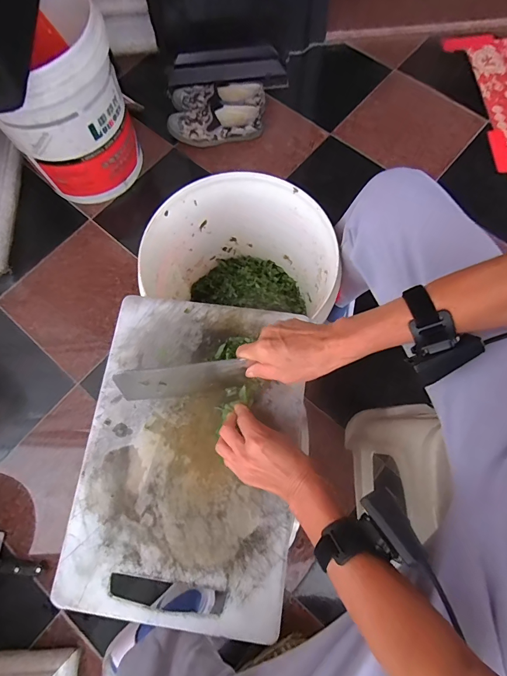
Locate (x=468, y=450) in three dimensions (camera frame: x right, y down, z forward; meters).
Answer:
(0.236, 0.124, 0.403)

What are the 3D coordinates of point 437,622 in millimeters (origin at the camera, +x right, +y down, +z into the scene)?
(144, 224, 289)

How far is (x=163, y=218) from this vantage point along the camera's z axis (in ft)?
2.023

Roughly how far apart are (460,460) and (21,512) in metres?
0.822

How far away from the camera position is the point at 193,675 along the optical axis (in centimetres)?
43.7

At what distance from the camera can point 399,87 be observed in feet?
3.413

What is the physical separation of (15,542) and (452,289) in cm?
90.4

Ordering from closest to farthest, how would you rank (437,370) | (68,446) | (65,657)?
(437,370), (65,657), (68,446)

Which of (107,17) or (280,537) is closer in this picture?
(280,537)

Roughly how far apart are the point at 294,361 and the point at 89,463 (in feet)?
1.035

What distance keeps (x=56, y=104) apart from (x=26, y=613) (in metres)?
1.202

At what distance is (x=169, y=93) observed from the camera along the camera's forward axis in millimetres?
1062

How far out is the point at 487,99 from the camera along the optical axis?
1044 millimetres

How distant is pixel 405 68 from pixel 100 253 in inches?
39.53

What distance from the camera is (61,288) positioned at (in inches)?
35.55

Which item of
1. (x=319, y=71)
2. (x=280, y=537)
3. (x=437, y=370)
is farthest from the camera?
(x=319, y=71)

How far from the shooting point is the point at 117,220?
1.161 m

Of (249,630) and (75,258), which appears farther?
(75,258)

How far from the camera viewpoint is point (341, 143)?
3.326ft

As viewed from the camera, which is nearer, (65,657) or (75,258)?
(65,657)

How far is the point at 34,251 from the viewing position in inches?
45.58

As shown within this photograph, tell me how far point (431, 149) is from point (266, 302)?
64.8 cm

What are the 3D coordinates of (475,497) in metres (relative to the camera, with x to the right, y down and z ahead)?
(0.233, 0.168, 0.386)
